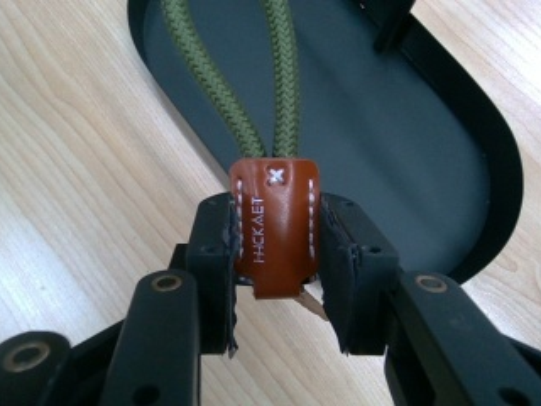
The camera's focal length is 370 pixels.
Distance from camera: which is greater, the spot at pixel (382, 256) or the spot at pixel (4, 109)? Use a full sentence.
Of the spot at pixel (382, 256) and the spot at pixel (4, 109), the more remote from the camera is the spot at pixel (4, 109).
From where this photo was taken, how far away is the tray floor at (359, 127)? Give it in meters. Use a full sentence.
In camera coordinates, the tray floor at (359, 127) has a depth of 0.255 m.
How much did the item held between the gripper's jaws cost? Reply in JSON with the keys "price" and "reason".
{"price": null, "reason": "The photo doesn't show what it cost, so I can't tell."}
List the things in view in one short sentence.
A black gripper holds a brown stitched leather tab on a green cord, above a dark tray on a pale wood-grain surface.
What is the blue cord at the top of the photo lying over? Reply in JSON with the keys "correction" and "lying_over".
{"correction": "The cord is green, not blue.", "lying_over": "a dark tray with rounded ends"}
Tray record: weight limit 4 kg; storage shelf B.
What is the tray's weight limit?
4 kg
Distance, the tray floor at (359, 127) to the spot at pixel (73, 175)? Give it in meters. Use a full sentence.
The 3D distance between the tray floor at (359, 127) and the spot at pixel (73, 175) comes to 0.201 m.
